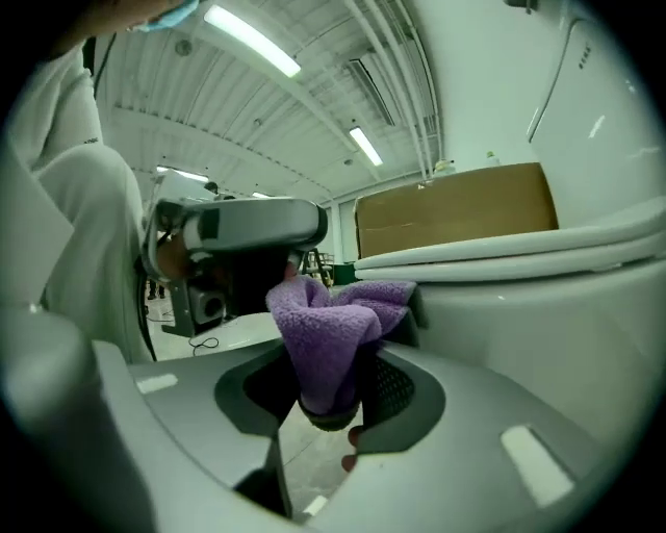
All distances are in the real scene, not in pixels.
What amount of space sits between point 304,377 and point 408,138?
3.896 meters

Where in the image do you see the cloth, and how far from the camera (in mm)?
(328, 323), 78 mm

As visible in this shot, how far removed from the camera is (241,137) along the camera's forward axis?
232.2 cm

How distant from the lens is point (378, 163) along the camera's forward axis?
121.75 inches

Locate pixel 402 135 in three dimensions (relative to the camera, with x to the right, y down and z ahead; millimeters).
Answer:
(1392, -2460, 2535)

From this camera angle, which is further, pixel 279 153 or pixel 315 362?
pixel 279 153

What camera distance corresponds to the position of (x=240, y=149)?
2.540 m

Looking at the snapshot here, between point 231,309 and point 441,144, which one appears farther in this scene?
point 441,144

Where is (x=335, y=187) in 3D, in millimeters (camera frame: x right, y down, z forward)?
(80, -2138, 4546)

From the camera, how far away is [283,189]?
4.435 m

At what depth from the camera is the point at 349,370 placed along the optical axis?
84 millimetres

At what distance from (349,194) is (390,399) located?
521.0 cm

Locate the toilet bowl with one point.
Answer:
[541, 302]

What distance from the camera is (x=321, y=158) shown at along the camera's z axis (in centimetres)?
325.3

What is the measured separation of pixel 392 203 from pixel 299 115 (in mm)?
2822

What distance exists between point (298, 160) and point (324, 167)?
65.4 cm

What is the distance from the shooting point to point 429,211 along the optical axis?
1.319 feet

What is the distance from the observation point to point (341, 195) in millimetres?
4918

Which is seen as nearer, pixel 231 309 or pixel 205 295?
pixel 205 295
